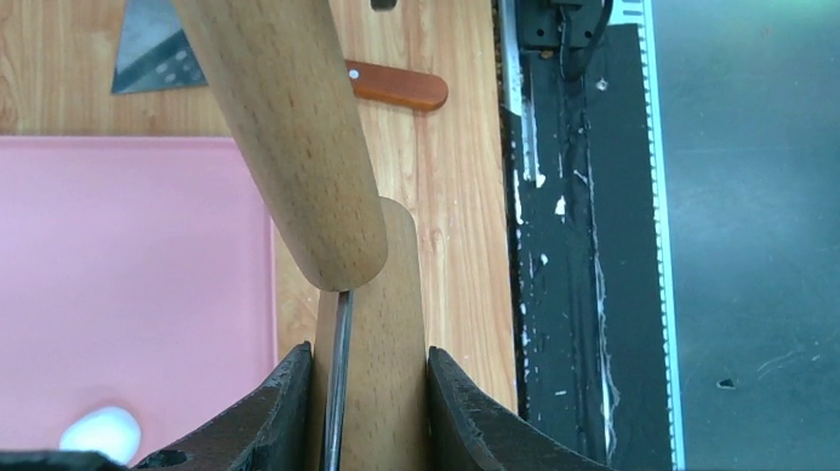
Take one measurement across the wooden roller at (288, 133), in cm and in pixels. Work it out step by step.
Actual span: about 2.3 cm
Endpoints: (243, 154), (355, 103)
Span in pixels = sqrt((355 - 243)^2 + (154 - 103)^2) = 123 px
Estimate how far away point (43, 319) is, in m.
0.36
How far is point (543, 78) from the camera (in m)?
0.42
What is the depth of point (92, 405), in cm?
35.7
